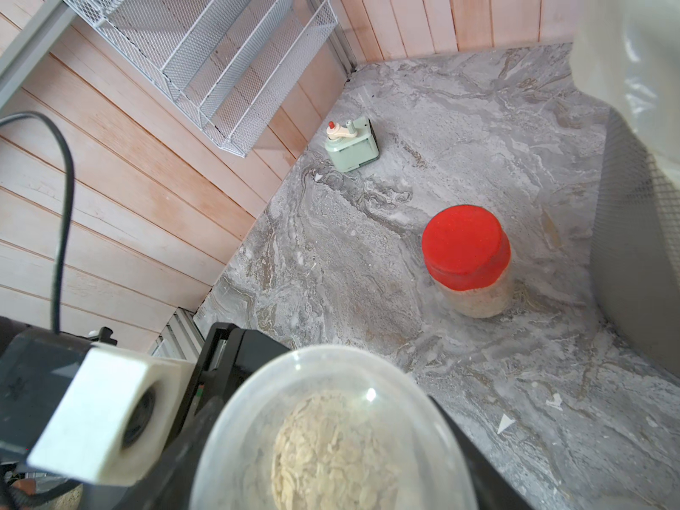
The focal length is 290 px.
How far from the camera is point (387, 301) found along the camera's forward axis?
0.409 metres

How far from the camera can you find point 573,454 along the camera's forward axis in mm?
264

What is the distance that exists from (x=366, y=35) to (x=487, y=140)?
40.3 cm

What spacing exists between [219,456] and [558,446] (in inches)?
12.76

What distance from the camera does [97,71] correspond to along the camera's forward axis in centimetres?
44.2

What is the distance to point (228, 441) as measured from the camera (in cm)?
6.9

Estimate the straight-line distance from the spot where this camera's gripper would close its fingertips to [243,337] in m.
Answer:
0.076

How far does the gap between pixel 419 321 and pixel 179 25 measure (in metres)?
0.601

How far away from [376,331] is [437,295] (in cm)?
9.4

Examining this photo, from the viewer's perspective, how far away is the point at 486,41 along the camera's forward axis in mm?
520

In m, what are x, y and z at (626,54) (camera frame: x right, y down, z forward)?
(0.096, -0.063, 0.101)

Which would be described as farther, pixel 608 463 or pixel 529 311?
pixel 529 311

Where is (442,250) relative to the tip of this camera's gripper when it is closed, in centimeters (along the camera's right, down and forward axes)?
(9.5, -5.3, 16.3)

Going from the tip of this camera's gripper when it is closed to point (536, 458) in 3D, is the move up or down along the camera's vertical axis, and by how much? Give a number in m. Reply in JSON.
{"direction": "down", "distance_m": 0.123}

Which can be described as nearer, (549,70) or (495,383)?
(495,383)

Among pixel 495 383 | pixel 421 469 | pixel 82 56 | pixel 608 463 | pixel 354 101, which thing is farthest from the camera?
pixel 354 101

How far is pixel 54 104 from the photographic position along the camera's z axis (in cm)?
42.2

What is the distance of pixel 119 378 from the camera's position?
7.9 centimetres

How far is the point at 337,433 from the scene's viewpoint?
0.238 feet

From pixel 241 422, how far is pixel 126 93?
0.618 metres

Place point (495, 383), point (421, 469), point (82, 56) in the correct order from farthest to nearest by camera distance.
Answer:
point (82, 56) → point (495, 383) → point (421, 469)

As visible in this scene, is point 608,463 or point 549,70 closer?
point 608,463

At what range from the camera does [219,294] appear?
0.611 metres

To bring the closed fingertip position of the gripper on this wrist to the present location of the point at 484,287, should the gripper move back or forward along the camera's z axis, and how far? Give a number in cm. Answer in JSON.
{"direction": "forward", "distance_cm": 16.2}

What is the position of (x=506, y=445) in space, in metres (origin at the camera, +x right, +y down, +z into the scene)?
(0.160, 0.171, 0.287)

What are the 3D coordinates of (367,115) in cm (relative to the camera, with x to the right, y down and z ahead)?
(5.6, -27.6, 60.6)

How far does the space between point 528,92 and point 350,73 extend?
1.423ft
